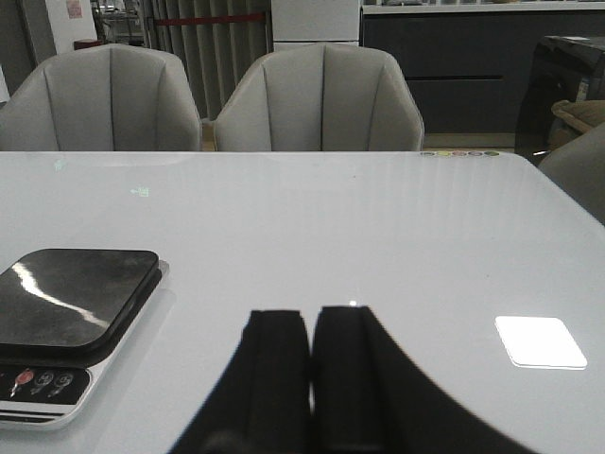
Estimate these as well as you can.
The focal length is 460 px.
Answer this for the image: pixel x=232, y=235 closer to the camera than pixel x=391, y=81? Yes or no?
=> Yes.
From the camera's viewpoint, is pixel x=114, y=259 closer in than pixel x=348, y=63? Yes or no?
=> Yes.
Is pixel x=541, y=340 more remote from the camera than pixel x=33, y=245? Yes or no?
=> No.
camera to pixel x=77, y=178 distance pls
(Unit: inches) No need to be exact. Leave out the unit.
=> 31
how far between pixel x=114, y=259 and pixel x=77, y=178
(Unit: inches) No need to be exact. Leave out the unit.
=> 16
